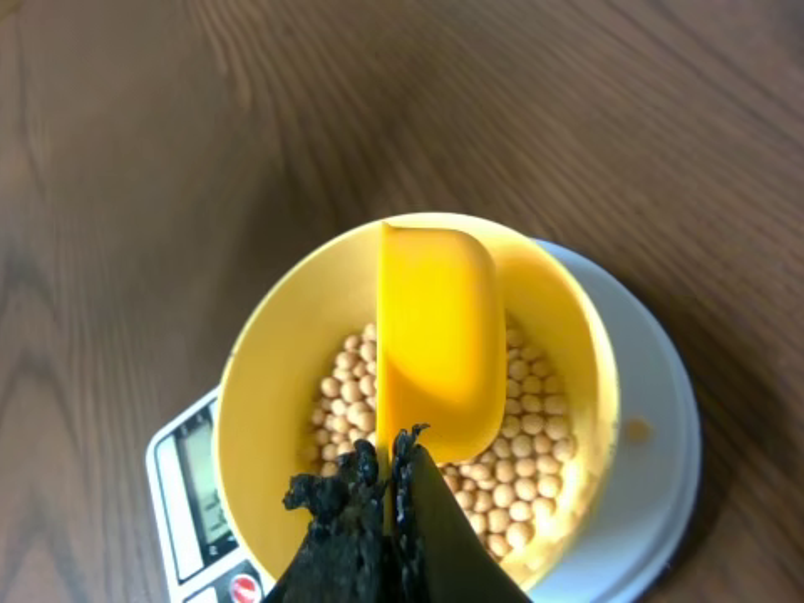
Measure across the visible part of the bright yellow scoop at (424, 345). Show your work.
Actual span ≈ 3.2 cm
Edges: (379, 345), (505, 345)
Span in the image = 505 - 379 = 126 px
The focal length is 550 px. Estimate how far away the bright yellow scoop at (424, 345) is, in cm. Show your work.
Depth = focal length × actual span / span in the image = 550 × 3.2 / 126 = 14.0 cm
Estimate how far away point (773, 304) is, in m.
0.203
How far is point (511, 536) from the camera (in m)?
0.159
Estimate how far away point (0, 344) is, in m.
0.380
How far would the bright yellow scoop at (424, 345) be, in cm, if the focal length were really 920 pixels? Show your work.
Depth = focal length × actual span / span in the image = 920 × 3.2 / 126 = 23.4 cm
